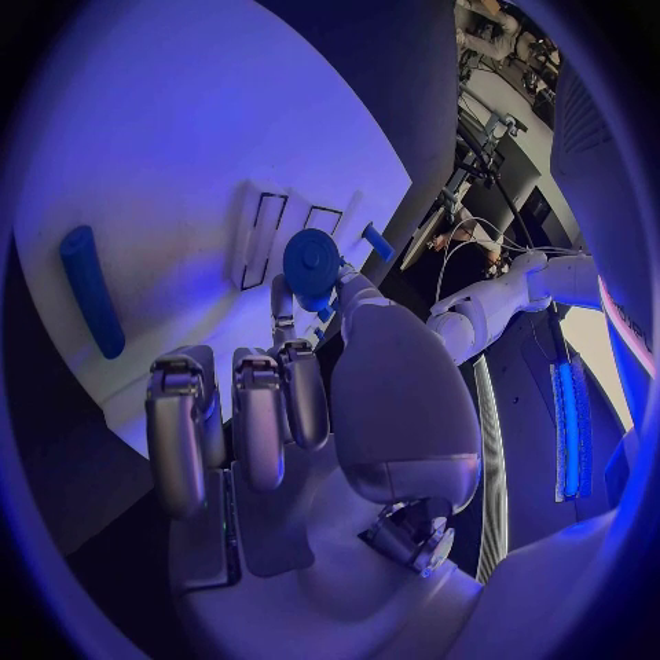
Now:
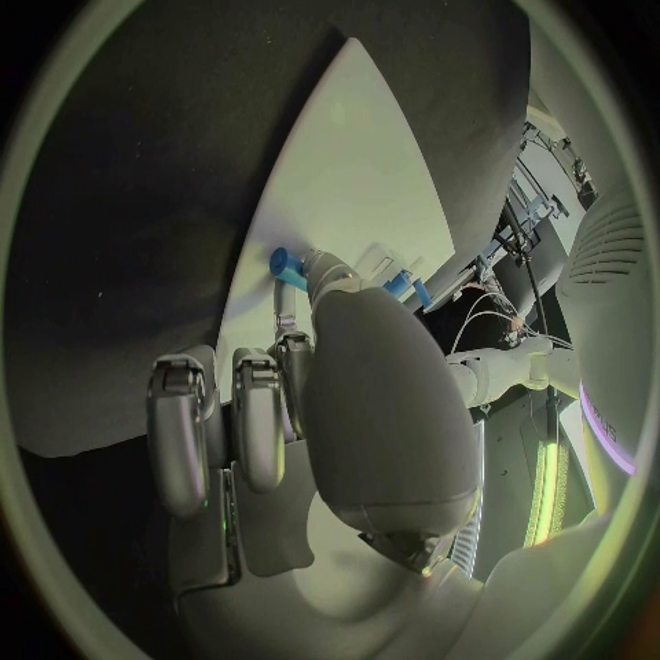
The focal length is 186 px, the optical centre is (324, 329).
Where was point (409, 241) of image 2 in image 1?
[319, 164]
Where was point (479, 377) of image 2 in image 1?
[473, 320]
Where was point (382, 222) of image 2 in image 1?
[232, 139]
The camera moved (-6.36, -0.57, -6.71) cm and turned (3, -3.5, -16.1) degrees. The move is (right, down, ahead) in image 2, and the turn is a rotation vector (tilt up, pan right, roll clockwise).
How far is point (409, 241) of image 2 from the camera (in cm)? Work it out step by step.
Same point in image 1: (319, 164)
Lens distortion: too large to triangulate
Depth by eye ≈ 18.1 cm
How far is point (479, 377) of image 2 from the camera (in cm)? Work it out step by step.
Same point in image 1: (473, 320)
Lens distortion: too large to triangulate
Depth by eye ≈ 32.7 cm
